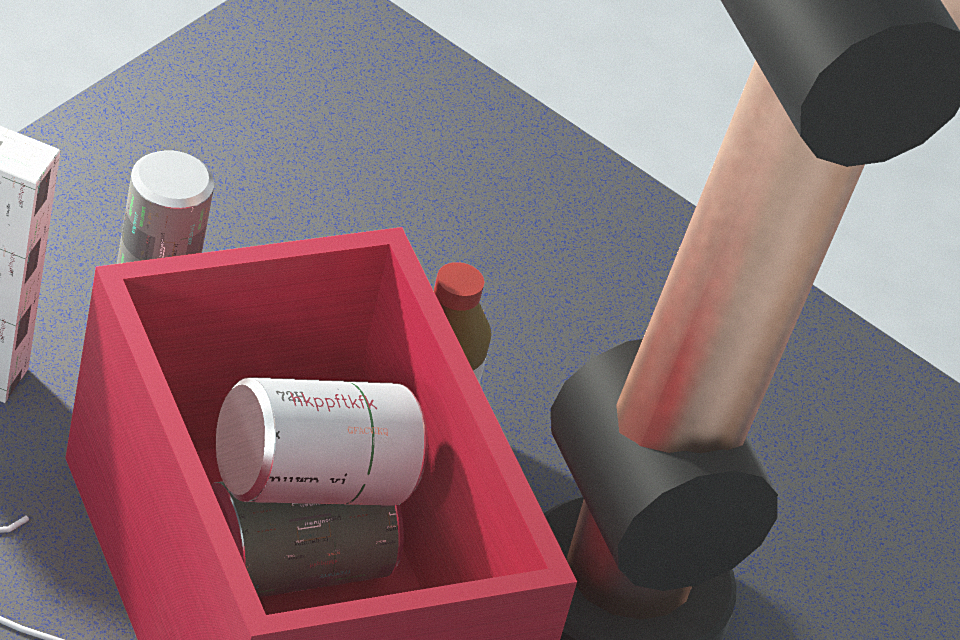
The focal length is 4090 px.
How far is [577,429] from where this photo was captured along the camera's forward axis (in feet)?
8.15

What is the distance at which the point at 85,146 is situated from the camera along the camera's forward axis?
9.197 ft

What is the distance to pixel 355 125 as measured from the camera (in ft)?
9.41

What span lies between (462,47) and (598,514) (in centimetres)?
188.4

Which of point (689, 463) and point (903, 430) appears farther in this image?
point (903, 430)

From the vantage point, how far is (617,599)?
8.282 ft

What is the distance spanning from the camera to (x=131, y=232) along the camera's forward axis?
261.4 cm

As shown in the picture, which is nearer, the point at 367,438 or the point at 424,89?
the point at 367,438

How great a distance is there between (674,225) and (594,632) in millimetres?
427

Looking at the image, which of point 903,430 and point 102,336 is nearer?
point 102,336

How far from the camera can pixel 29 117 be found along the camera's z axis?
4.11 metres

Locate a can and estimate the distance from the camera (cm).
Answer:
[321, 442], 242.8 cm

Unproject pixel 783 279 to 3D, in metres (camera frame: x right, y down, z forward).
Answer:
(0.174, -0.023, 2.343)

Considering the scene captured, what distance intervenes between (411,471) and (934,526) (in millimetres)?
411

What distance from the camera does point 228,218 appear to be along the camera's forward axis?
277.8 centimetres

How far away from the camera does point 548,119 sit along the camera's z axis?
2910 mm

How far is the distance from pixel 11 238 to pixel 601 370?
373mm

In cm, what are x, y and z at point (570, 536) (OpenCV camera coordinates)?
(5.7, 13.6, 257.5)
